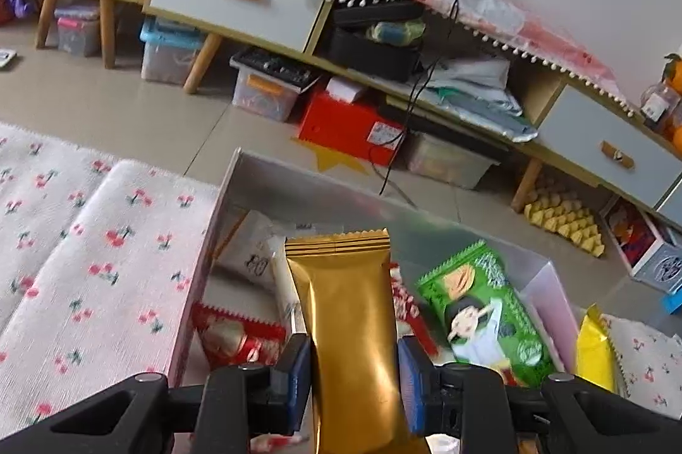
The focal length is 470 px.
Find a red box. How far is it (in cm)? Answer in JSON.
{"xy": [352, 124], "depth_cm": 101.1}
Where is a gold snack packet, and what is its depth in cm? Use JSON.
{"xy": [349, 339], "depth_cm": 14.8}
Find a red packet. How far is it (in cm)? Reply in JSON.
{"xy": [232, 342], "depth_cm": 19.8}
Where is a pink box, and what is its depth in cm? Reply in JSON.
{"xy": [197, 288], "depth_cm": 19.8}
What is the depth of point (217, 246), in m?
0.260
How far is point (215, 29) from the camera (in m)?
0.883
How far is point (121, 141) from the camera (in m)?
0.808
